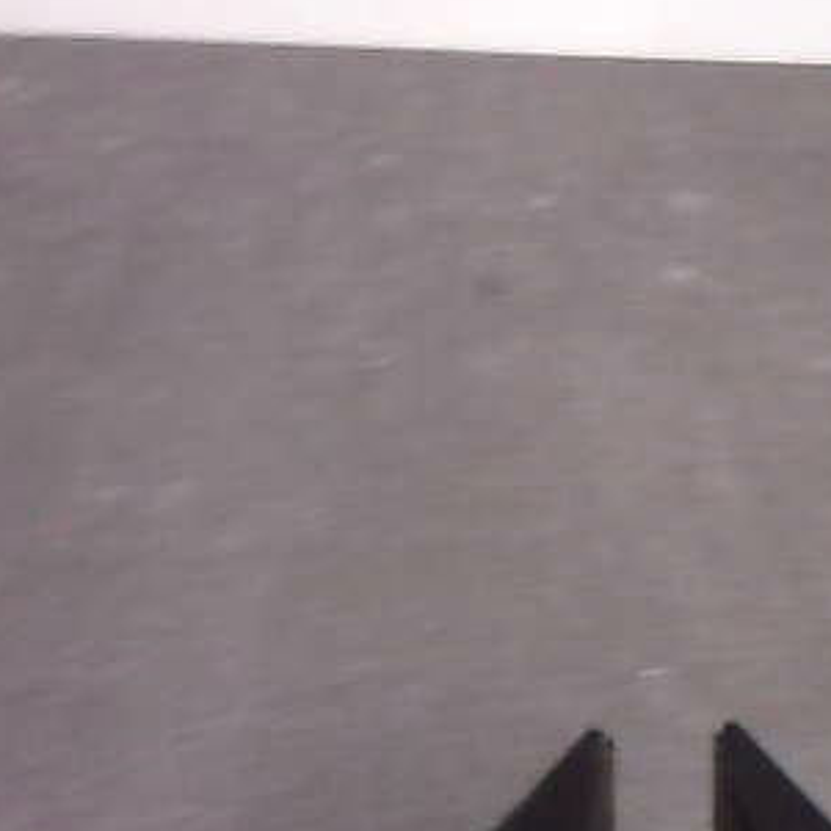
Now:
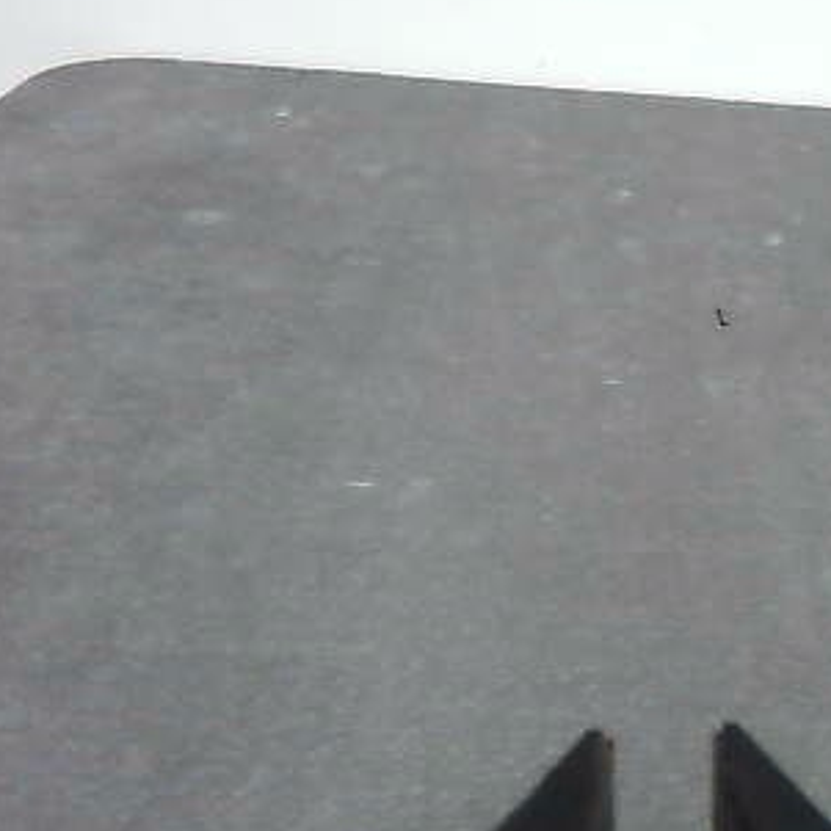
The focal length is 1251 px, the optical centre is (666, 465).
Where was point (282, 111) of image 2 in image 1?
[5, 85]
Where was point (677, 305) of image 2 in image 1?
[444, 276]
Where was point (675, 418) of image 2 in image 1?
[444, 398]
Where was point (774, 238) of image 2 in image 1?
[540, 200]
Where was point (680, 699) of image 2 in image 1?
[456, 693]
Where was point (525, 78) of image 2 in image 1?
[275, 34]
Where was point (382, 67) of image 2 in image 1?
[116, 27]
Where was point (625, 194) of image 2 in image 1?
[386, 159]
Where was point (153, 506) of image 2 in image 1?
out of view
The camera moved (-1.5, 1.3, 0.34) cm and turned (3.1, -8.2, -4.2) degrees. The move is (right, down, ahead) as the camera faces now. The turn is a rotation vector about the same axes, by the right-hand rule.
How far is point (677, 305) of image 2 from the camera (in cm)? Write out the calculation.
Same point in image 1: (444, 276)
Lens distortion: small
Without the rotation = (444, 276) rotated by (-3.1, 8.2, 4.2) degrees = (638, 338)
Parallax in x = 638 - 677 = -39 px
Pixels from centre = 638 - 666 = -28 px
Depth = (focal length * move right - pixels from centre * move ahead) / parallax = (1251 * (-1.5) - (-28) * 0.34) / (-39) = (-1876.5 - (-9.52)) / (-39) = -1866.98 / (-39) = 47.9 cm
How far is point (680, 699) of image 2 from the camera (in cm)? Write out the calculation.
Same point in image 1: (456, 693)
Lens distortion: small
Without the rotation = (456, 693) rotated by (-3.1, 8.2, 4.2) degrees = (617, 750)
Parallax in x = 617 - 680 = -63 px
Pixels from centre = 617 - 666 = -49 px
Depth = (focal length * move right - pixels from centre * move ahead) / parallax = (1251 * (-1.5) - (-49) * 0.34) / (-63) = (-1876.5 - (-16.66)) / (-63) = -1859.84 / (-63) = 29.5 cm
